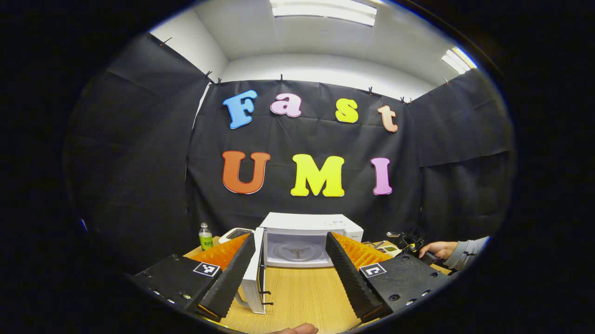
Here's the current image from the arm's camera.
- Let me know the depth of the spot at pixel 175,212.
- 69.1 centimetres.
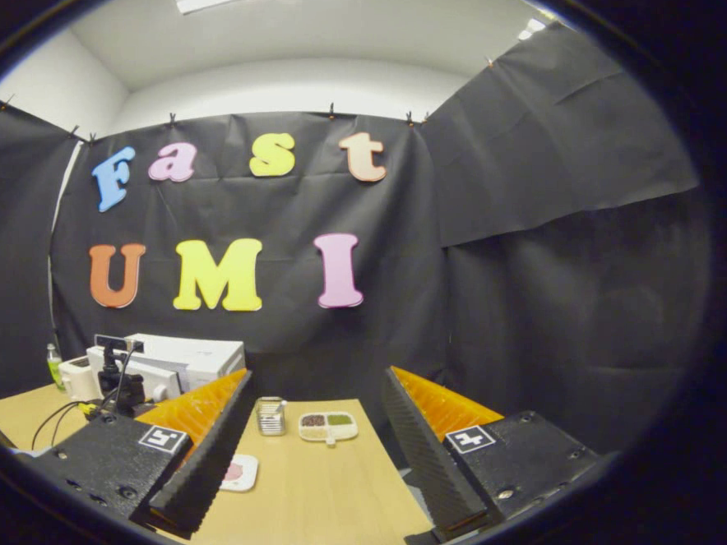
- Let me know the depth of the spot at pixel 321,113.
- 105.3 centimetres.
